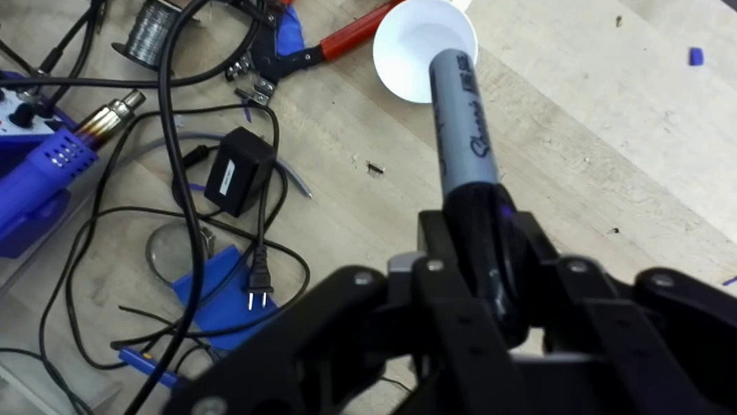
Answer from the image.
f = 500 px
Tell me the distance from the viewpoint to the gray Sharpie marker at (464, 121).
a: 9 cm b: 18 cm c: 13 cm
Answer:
b: 18 cm
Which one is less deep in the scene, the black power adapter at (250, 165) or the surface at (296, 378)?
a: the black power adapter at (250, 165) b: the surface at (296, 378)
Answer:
b: the surface at (296, 378)
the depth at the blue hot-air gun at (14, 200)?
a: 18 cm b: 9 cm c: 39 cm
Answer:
c: 39 cm
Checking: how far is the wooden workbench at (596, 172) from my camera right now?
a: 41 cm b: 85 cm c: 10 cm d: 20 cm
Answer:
a: 41 cm
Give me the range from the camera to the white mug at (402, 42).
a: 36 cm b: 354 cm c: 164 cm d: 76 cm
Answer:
a: 36 cm
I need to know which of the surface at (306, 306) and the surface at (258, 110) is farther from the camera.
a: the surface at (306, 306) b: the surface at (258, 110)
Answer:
b: the surface at (258, 110)
